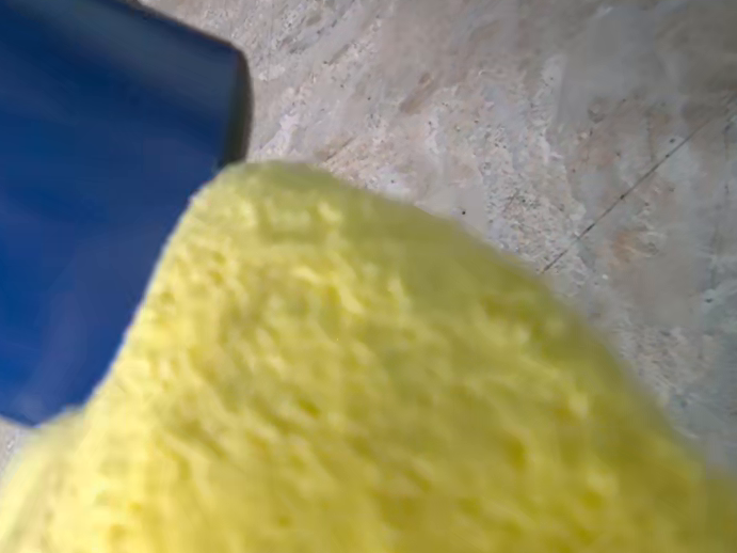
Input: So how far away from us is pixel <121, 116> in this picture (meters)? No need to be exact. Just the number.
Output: 0.08
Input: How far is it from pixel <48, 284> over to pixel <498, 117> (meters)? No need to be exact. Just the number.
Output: 0.23
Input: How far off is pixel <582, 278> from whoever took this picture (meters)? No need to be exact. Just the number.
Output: 0.26
